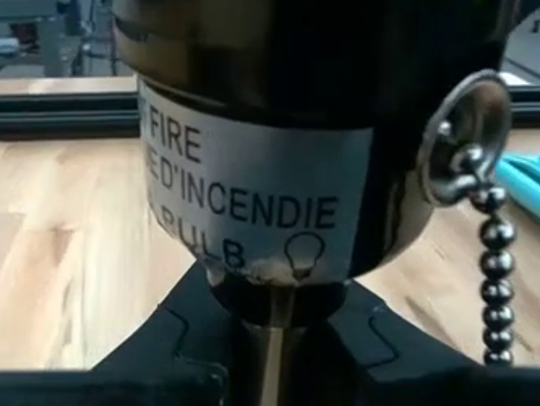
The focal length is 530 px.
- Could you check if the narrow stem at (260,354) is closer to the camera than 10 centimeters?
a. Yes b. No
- a.
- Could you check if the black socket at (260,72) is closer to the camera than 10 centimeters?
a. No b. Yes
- b.
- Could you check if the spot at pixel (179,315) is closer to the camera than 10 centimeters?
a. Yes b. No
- a.
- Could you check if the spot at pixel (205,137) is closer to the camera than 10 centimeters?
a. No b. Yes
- b.
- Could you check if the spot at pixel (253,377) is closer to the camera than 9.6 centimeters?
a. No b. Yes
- b.
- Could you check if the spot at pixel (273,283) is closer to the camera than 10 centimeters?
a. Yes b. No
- a.
